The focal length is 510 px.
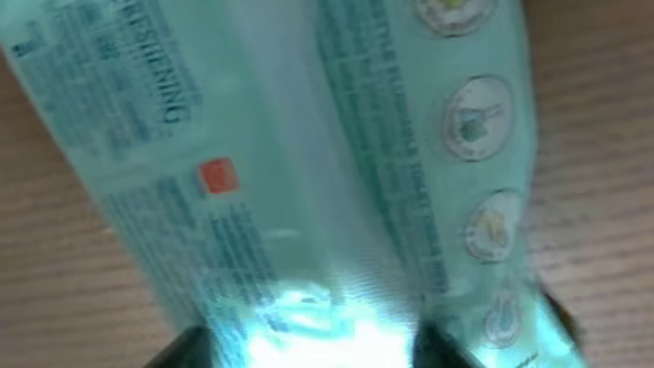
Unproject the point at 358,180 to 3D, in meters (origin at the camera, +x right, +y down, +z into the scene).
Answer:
(0.005, -0.001, 0.077)

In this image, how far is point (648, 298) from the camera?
0.375 ft

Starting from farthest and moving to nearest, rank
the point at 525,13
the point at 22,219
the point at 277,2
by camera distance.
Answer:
the point at 22,219, the point at 525,13, the point at 277,2

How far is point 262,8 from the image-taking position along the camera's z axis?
66 millimetres

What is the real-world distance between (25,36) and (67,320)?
0.255ft

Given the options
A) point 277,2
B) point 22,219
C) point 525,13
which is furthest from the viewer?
point 22,219

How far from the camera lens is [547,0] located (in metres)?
0.089

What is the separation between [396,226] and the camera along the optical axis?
0.265 feet

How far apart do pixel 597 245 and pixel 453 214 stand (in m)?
0.048

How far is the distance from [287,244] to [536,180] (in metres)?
0.054

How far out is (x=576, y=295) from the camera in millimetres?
114

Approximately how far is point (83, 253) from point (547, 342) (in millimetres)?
107

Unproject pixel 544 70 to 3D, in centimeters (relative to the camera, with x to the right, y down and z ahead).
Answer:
(4.0, -2.1, 9.4)

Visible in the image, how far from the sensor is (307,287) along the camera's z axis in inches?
3.32

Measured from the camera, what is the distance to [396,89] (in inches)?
2.78

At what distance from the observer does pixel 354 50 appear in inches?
2.69

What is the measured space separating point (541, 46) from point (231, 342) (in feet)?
0.255

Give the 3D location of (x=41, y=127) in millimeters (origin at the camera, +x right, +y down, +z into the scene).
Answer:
(-59, -12, 101)

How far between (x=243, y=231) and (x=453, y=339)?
42mm

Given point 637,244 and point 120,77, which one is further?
point 637,244

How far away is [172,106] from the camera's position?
0.236 feet

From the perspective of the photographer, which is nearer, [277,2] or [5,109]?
[277,2]

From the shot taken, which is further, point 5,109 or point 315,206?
point 5,109
